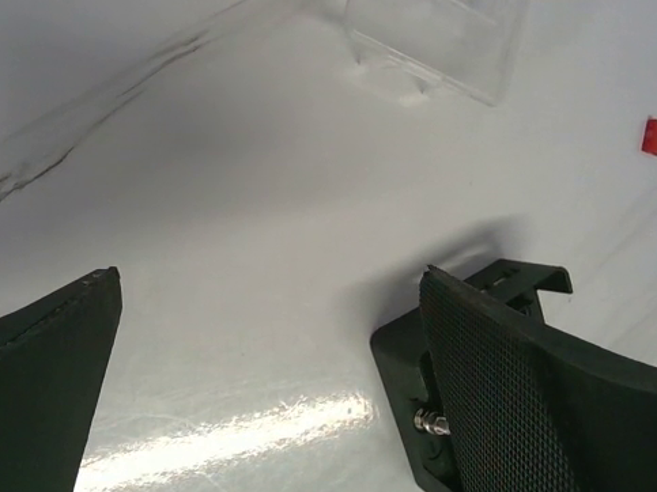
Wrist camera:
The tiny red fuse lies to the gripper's right.
